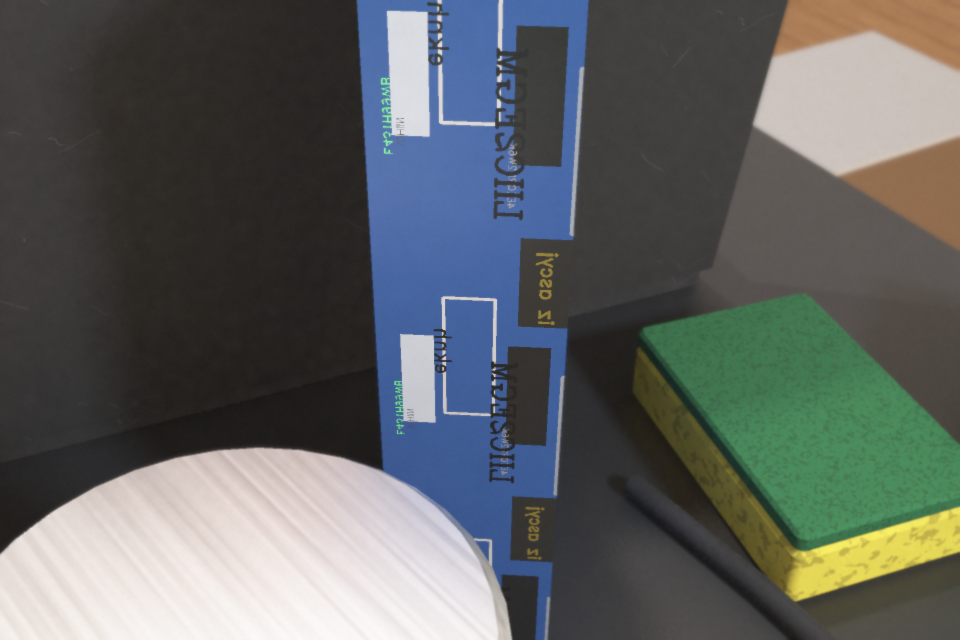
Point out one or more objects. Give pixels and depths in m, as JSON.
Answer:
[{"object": "laptop", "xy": [256, 193], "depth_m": 0.315}]

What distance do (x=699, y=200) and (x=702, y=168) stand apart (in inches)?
0.55

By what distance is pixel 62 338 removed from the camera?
1.057 ft

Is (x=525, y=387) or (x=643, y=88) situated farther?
(x=643, y=88)

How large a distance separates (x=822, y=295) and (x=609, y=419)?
10.5 centimetres

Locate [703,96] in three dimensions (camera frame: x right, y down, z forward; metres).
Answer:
(0.067, -0.067, 0.357)

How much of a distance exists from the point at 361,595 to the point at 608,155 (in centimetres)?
21.7

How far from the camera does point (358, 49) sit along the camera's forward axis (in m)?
0.30

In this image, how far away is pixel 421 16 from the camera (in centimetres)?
18.4

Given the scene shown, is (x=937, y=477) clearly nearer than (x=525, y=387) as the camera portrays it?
No

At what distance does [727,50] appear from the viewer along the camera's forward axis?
1.141 feet

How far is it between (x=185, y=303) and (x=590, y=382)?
5.11 inches

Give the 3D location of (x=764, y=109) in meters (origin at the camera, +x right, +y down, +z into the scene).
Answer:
(0.379, -0.280, 1.580)

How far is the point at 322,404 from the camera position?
1.215ft

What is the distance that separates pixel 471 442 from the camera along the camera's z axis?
0.775 ft

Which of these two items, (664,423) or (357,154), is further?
(664,423)

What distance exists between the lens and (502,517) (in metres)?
0.25

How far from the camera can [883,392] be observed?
337 mm
